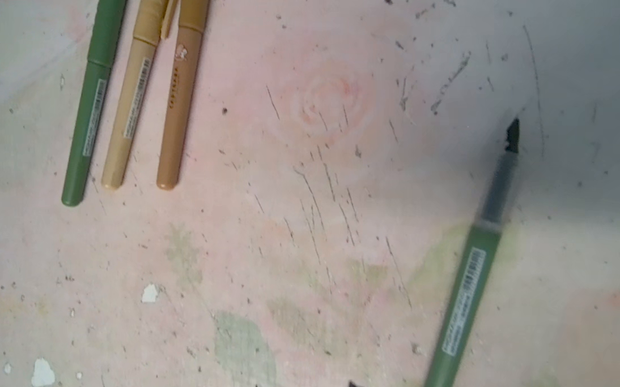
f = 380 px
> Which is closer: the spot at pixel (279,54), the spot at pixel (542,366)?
The spot at pixel (542,366)
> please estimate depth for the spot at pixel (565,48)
15.6 centimetres
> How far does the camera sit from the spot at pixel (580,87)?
15.5 centimetres
